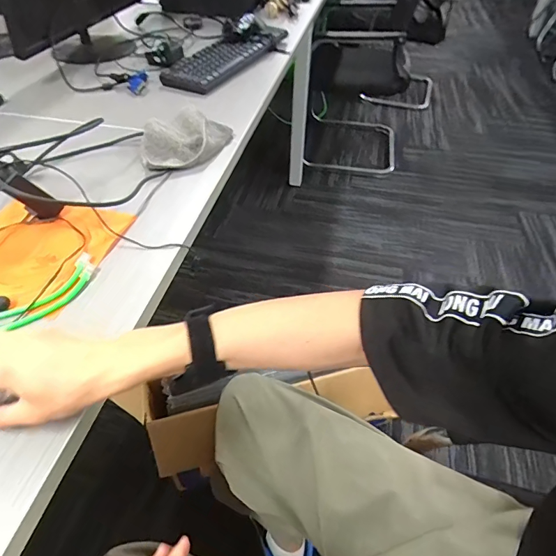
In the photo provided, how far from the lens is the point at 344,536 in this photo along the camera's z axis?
50.0cm

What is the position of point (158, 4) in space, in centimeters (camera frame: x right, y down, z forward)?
(-39.6, -90.3, 131.8)

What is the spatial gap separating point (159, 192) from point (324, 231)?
1.124 metres

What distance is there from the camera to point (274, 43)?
3.435 feet

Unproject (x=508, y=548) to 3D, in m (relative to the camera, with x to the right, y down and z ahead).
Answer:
(0.248, 0.291, 0.432)

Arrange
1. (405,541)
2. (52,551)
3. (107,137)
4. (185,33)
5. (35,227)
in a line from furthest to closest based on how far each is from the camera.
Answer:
(185,33), (52,551), (107,137), (35,227), (405,541)

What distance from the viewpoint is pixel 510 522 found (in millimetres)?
450

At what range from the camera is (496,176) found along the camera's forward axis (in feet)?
6.314

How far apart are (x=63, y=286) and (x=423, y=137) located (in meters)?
2.023

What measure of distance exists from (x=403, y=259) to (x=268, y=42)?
3.085 feet

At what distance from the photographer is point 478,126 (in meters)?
2.166

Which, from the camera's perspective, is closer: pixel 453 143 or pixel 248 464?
pixel 248 464

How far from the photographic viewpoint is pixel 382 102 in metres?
2.274

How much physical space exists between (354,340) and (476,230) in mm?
1567

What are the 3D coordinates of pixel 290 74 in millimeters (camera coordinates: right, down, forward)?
(47, -770, 1511)

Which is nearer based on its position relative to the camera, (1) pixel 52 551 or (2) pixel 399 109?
(1) pixel 52 551

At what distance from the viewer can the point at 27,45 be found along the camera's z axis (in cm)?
86.3

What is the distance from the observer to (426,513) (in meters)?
0.488

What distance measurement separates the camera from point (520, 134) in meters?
2.040

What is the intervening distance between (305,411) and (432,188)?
5.357 feet

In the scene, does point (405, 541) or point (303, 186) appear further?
point (303, 186)

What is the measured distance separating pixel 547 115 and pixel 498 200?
85.5cm

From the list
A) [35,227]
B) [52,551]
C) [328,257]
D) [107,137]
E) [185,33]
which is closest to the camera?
[35,227]
